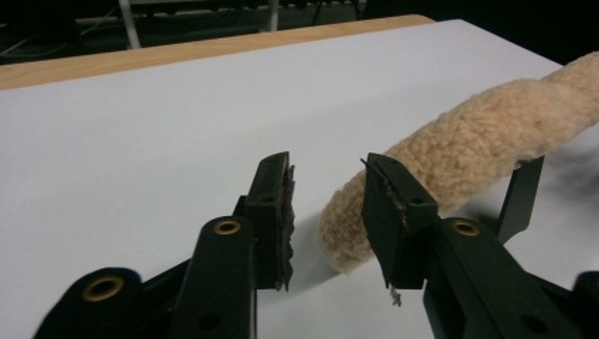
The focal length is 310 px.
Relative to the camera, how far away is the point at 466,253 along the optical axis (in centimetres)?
6.2

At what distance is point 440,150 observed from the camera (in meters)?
0.099

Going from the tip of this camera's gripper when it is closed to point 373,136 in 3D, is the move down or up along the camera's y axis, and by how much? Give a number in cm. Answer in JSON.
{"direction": "up", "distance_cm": 3.4}

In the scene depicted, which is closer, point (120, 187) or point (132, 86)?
point (120, 187)

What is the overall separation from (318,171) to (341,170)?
0.063 ft

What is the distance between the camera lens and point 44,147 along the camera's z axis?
0.761 ft

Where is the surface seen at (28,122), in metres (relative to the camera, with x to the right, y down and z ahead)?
(-0.222, -0.039, 0.249)

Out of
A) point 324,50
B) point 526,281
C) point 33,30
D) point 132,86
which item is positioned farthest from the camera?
point 33,30

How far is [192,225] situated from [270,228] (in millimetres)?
138

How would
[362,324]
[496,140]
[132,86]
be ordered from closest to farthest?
[496,140] → [362,324] → [132,86]

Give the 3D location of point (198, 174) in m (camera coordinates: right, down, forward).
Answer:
(-0.076, 0.004, 0.231)

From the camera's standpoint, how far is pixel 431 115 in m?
0.330

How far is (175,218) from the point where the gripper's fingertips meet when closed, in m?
0.132

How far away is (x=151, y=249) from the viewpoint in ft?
0.606

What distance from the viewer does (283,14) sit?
205.8 cm

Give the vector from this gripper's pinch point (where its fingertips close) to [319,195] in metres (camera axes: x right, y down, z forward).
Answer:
(0.006, 0.017, 0.119)

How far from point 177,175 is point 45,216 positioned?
82 millimetres

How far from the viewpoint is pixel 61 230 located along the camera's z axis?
0.186m

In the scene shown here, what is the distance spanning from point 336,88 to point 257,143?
13.2cm

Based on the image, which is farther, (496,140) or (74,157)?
(74,157)

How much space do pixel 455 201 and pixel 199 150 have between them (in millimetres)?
202

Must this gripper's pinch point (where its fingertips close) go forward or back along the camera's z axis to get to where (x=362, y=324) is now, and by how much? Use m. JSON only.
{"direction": "forward", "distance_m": 0.057}

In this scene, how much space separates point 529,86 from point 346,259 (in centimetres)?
9.3

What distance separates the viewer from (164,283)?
66 millimetres

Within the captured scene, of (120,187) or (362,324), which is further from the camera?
(120,187)

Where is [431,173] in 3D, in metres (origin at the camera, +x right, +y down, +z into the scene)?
(0.040, 0.001, 0.093)

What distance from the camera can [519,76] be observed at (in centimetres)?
43.2
